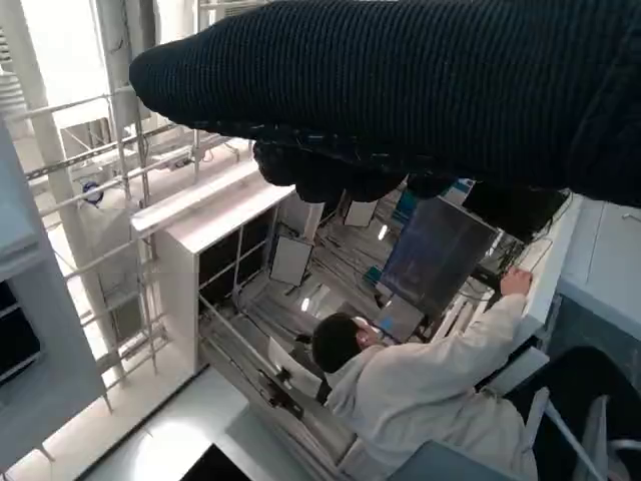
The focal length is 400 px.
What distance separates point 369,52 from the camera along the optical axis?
6.3 cm

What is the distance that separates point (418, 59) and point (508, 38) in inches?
0.49

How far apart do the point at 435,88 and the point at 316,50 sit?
0.021 metres

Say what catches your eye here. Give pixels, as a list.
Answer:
- person (420, 386)

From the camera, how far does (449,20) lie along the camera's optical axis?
0.058 metres

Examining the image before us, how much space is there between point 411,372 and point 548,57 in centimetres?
107.0

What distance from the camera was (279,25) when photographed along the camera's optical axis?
0.230 ft

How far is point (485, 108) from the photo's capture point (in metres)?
0.058

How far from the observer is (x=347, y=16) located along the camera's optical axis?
6.5 cm

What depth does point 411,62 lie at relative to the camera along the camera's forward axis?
6.1cm

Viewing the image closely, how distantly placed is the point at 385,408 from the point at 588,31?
1.121 meters

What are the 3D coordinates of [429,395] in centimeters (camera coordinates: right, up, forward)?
(27.9, -39.7, 102.0)

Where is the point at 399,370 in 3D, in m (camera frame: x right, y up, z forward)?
(0.209, -0.344, 1.054)

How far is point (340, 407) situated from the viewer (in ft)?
3.771

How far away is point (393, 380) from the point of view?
3.476 feet
